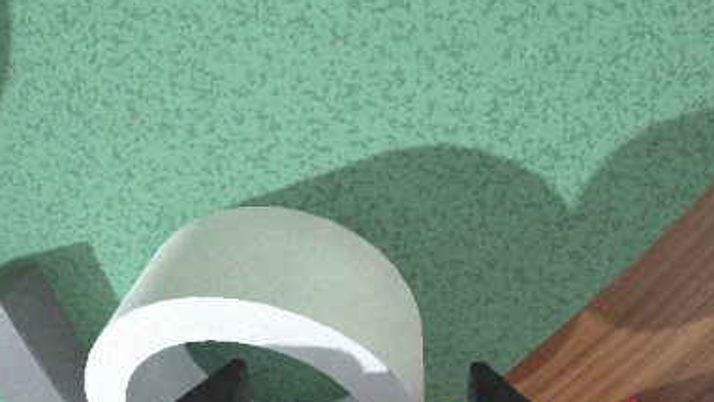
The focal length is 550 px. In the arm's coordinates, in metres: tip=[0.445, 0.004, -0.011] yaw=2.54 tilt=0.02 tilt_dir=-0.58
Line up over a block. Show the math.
Block: at (31, 355)
Going straight down, the gripper lands at: (363, 319)
Error right in the image ≈ -0.121 m
Error up in the image ≈ -0.004 m
Image right, in the arm's axes = (cos(yaw), sin(yaw)) = (cos(2.54), sin(2.54)) = (-0.824, 0.566)
Image up, in the arm's axes = (-sin(yaw), cos(yaw)) = (-0.566, -0.824)
Move = error right · image right + error up · image up = -0.121 · (-0.824, 0.566) + (-0.004) · (-0.566, -0.824) = (0.102, -0.065) m
Goal = tip + move = (0.445, 0.004) + (0.102, -0.065) = (0.547, -0.061) m
Distance to move = √(0.102² + (-0.065)²) = 0.121 m
Lined up already (within 0.02 m)? 0.121 ≥ 0.02, so no
